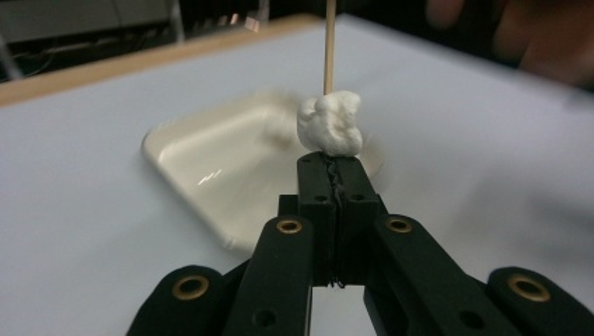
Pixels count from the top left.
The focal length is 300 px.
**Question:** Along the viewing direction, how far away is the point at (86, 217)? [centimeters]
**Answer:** approximately 19.5 cm

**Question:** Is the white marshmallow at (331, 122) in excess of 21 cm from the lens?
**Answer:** nope

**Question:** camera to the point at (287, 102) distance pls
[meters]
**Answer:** approximately 0.303 m

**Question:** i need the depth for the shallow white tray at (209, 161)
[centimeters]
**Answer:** approximately 24.3 cm

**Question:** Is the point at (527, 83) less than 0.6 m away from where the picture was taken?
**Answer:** yep

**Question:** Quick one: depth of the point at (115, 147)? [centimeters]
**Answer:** approximately 24.9 cm

